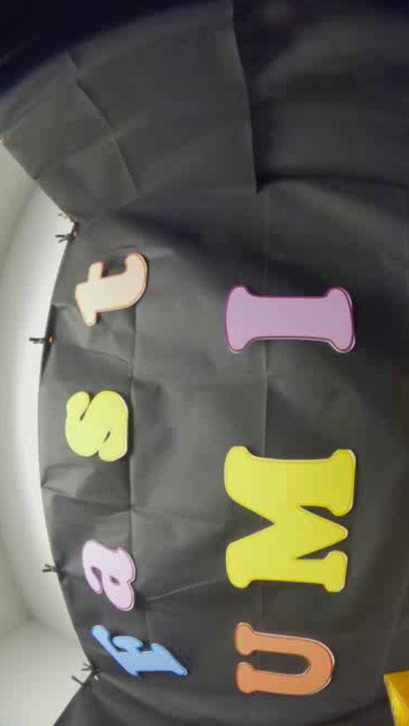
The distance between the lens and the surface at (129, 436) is 935 millimetres.
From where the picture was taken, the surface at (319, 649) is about 707 millimetres away.
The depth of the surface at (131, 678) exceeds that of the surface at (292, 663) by 169 millimetres.
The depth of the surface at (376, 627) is 662 millimetres.
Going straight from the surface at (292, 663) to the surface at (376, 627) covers 294 millimetres.
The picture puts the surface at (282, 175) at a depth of 936 millimetres.
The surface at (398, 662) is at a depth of 618 millimetres.
